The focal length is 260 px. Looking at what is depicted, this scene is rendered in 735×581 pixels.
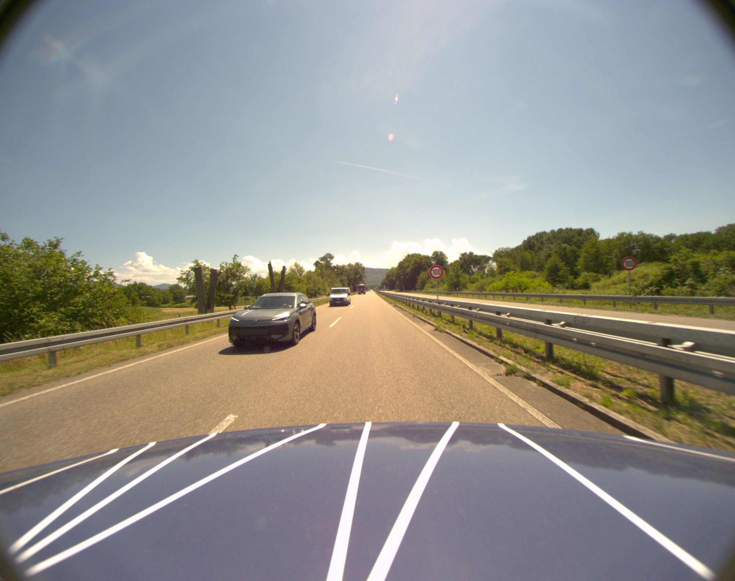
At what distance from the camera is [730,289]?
11.9m

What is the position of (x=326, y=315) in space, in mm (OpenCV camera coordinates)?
(-3034, 1524, 18314)

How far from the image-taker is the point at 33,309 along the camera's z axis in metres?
8.17

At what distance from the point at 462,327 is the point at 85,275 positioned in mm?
14876

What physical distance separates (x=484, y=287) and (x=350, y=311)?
26.3 meters

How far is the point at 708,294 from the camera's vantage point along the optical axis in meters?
12.2

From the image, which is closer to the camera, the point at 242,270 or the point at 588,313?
the point at 588,313

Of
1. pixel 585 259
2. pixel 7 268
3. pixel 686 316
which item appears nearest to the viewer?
pixel 7 268

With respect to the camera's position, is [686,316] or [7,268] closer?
[7,268]

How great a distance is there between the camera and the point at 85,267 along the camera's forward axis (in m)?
10.4

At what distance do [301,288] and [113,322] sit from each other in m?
32.4

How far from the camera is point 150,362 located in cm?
665

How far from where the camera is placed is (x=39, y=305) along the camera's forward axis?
8.75 m

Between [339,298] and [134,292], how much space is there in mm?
15966

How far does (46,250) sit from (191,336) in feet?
18.8

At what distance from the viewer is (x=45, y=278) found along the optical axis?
9.91 meters

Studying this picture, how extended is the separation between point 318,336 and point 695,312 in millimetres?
17102

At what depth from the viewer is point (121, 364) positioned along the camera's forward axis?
624cm

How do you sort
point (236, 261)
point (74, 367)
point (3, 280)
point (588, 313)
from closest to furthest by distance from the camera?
point (74, 367) → point (3, 280) → point (588, 313) → point (236, 261)

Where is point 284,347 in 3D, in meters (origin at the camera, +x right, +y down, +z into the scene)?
(-2.36, 1.51, 7.23)

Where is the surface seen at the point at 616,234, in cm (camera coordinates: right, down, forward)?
(7392, -1752, 7700)

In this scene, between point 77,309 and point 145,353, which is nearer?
point 145,353

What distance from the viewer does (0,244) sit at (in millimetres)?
8717
